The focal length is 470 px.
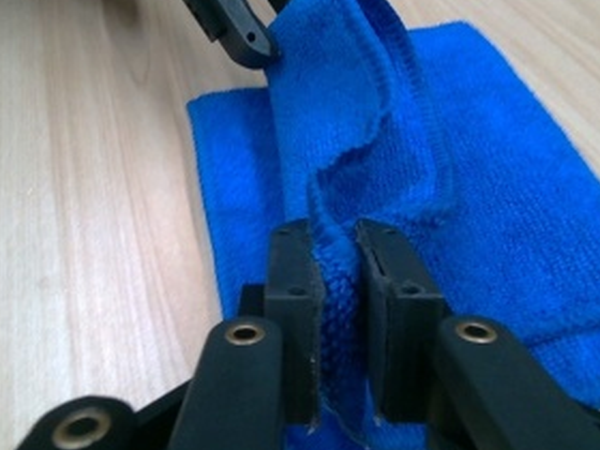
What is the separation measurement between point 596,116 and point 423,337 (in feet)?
0.619

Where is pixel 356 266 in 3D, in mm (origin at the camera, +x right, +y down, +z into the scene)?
(11, 8, 91)

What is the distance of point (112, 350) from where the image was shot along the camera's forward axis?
148 millimetres

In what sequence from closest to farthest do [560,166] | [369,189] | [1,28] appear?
[369,189]
[560,166]
[1,28]

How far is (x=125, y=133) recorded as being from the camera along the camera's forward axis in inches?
7.83

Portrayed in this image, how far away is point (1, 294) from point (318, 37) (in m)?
0.137

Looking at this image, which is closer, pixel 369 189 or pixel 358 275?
pixel 358 275

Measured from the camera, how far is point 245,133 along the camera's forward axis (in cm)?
18.6

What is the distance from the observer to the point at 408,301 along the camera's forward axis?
7.4cm

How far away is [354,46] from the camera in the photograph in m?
0.135

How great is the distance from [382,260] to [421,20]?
0.205 metres

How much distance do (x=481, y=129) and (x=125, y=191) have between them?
14.0cm

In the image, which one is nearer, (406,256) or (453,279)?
(406,256)

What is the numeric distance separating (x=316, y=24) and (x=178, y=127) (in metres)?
0.082

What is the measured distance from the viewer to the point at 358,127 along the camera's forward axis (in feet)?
0.422

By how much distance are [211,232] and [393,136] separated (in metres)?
0.072

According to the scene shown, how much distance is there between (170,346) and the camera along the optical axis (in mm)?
149

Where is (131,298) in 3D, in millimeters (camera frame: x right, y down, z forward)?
(-57, 25, 158)

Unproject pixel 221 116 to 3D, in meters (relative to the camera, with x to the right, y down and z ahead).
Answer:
(-0.032, -0.044, 0.191)

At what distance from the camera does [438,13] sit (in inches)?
9.91

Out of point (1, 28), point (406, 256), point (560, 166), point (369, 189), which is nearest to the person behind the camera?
point (406, 256)

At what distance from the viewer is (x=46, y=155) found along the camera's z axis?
0.629ft

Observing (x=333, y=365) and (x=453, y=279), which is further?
(x=453, y=279)
